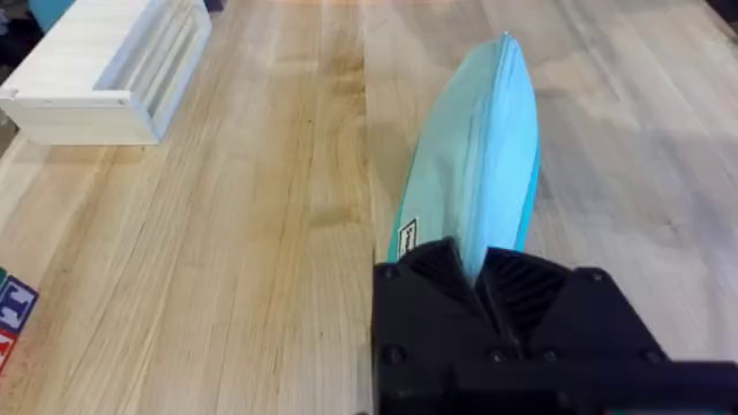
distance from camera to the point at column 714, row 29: 17.0 inches
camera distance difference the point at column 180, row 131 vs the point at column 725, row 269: 3.9 inches
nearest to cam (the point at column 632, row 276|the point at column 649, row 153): the point at column 632, row 276
